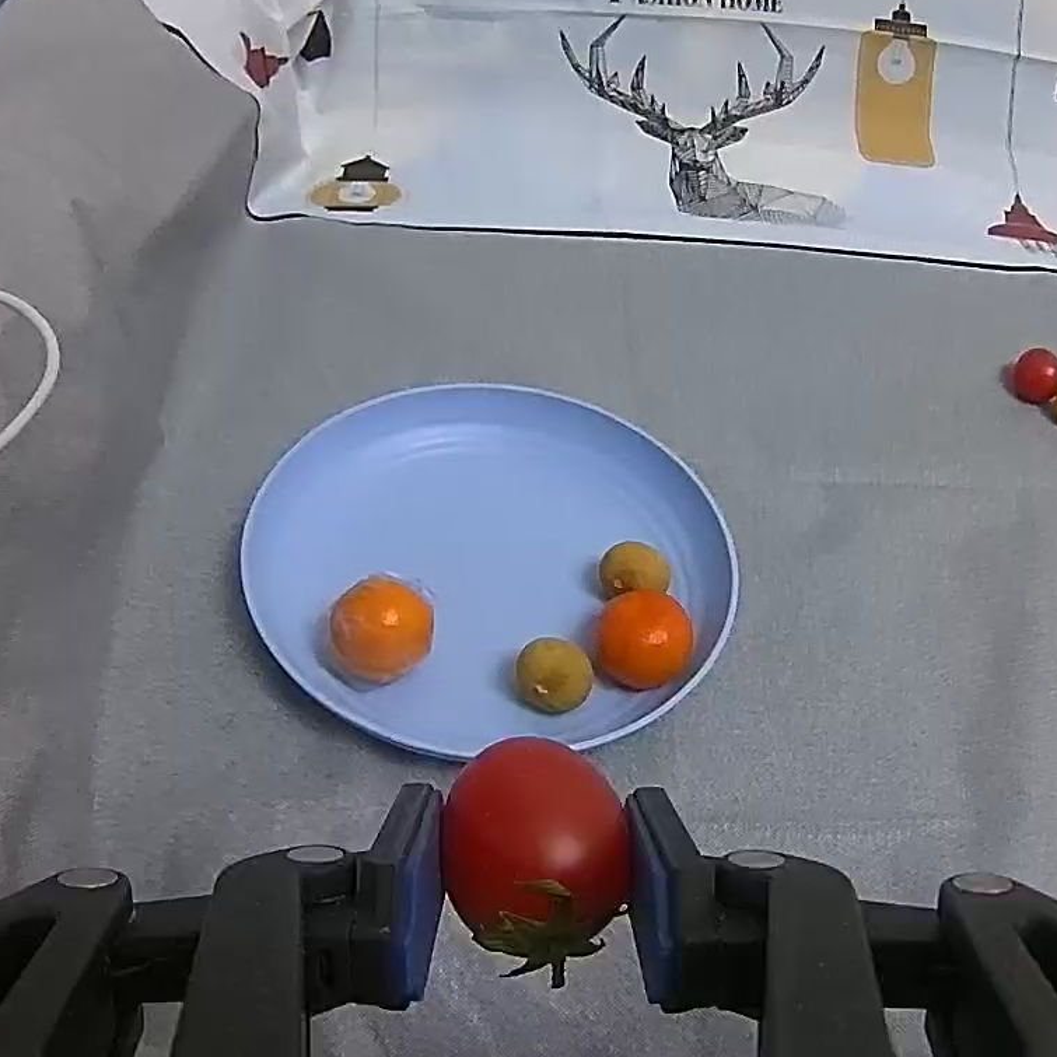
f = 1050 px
(1) how wide would u say the orange near [643, 643] is
Solution: About 0.036 meters.
(2) Work out whether the blue plate or the red tomato near [535, 846] is the more distant one.
Solution: The blue plate.
(3) What's the range from the camera to the orange near [643, 643]?
Solution: About 0.383 meters.
